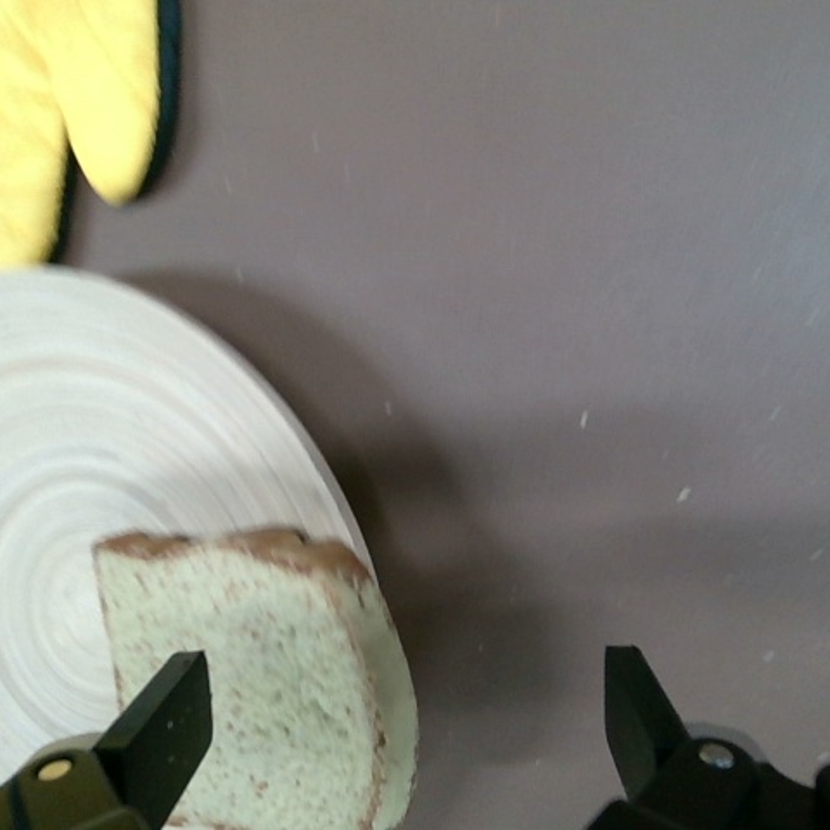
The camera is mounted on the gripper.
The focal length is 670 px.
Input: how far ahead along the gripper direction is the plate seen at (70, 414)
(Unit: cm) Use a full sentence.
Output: The approach-axis offset between the TCP and the plate seen at (70, 414) is 13.2 cm.
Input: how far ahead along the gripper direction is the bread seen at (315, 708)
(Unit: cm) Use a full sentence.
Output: The approach-axis offset between the TCP and the bread seen at (315, 708) is 4.5 cm.
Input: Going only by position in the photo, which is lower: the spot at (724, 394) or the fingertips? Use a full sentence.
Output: In the photo, the fingertips appear lower than the spot at (724, 394).
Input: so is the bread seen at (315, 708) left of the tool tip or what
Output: yes
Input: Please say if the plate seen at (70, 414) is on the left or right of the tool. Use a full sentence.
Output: To bring the tool in line with the plate seen at (70, 414), nudge it left.
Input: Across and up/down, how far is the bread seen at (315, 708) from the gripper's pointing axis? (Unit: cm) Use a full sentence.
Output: The alignment correction needed for the bread seen at (315, 708) in gripper coordinates is 3.2 cm left and 3.8 cm down.
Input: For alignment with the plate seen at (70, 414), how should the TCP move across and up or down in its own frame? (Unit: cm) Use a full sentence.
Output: In gripper coordinates, pointing the fingers straight at the plate seen at (70, 414) calls for a shift of 15.3 cm left and 4.7 cm up.
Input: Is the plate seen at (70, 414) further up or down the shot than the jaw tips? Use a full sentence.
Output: The plate seen at (70, 414) is further up in the shot.
